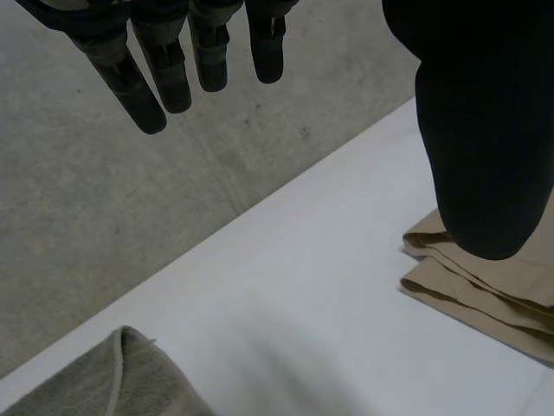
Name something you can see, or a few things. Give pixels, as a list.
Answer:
- grey-green cloth (113,381)
- trousers (485,290)

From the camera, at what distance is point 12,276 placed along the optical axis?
49.6 cm

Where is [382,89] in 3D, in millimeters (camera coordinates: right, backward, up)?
(257, -834, 298)

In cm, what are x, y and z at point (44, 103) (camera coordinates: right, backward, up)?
(-34.0, -49.1, 15.6)

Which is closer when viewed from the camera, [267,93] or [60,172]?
[60,172]

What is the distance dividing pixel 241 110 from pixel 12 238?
1.396ft

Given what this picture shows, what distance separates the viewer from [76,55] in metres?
0.50

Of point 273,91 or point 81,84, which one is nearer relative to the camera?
point 81,84

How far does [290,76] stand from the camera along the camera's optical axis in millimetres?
696

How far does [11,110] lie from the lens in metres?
0.47

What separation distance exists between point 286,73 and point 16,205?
0.52m

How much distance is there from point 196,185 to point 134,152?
11.8 centimetres

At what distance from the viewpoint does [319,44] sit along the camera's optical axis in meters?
0.72

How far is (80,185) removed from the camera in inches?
20.73

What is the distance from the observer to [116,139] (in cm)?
54.5

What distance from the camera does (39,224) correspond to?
505mm

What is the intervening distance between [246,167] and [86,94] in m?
0.29
